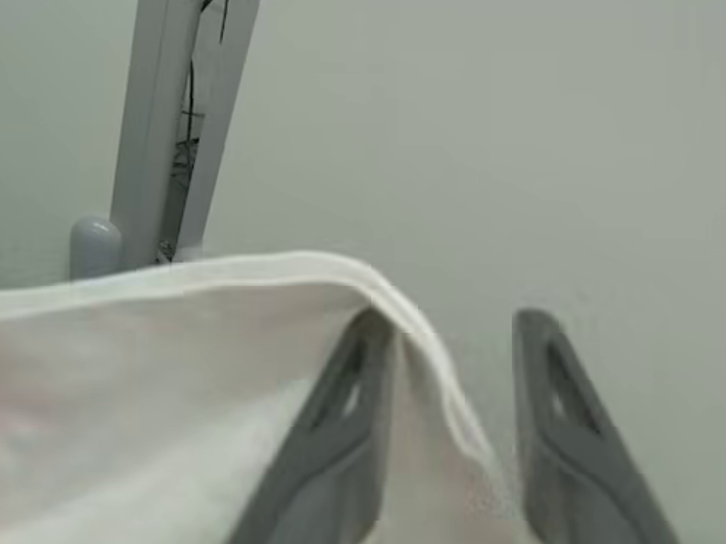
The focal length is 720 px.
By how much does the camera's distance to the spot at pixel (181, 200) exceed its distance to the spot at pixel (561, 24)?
119 mm
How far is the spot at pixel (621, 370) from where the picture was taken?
566 mm
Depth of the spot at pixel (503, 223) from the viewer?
523 mm
